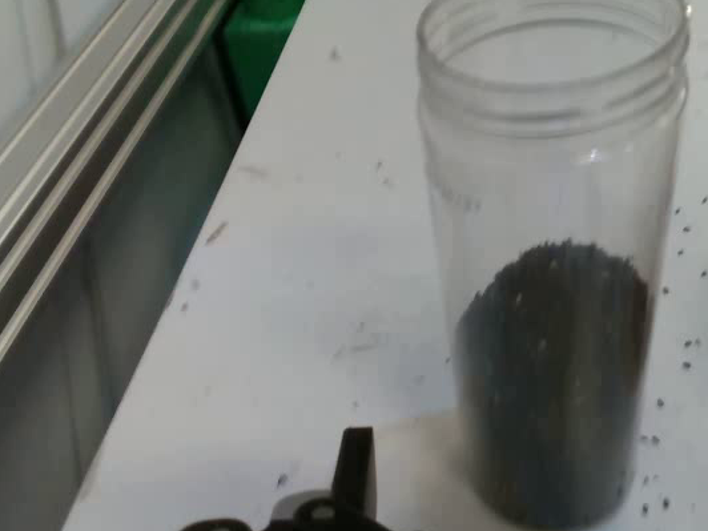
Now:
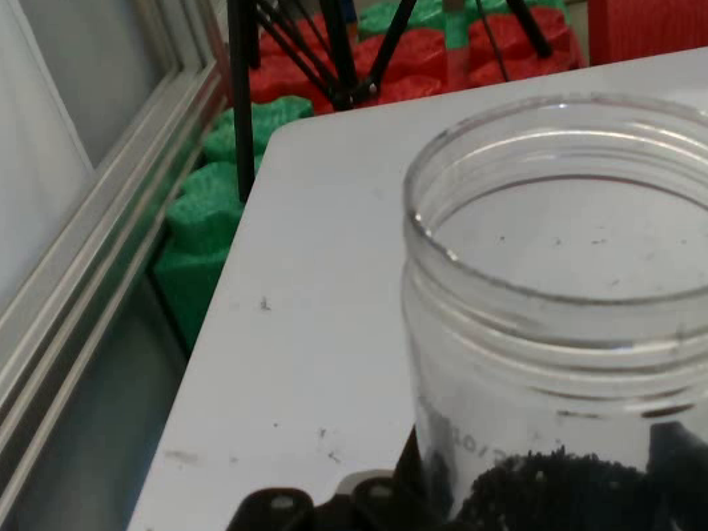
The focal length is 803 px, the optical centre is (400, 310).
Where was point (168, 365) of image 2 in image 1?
[224, 137]
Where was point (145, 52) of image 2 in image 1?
out of view
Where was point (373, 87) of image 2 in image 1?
out of view
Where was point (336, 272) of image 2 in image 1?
[403, 34]
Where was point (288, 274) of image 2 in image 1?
[357, 32]
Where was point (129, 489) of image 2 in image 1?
[185, 241]
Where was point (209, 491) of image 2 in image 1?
[276, 200]
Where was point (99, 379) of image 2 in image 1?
[164, 134]
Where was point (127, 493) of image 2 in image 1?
[183, 244]
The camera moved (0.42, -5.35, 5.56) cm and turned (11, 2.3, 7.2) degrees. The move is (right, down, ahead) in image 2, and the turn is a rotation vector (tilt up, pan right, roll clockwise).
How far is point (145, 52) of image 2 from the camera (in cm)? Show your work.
Match in image 1: out of view, so can't triangulate
Depth ≈ 96.8 cm
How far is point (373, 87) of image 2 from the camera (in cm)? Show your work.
Match in image 1: out of view, so can't triangulate
Depth ≈ 87.4 cm
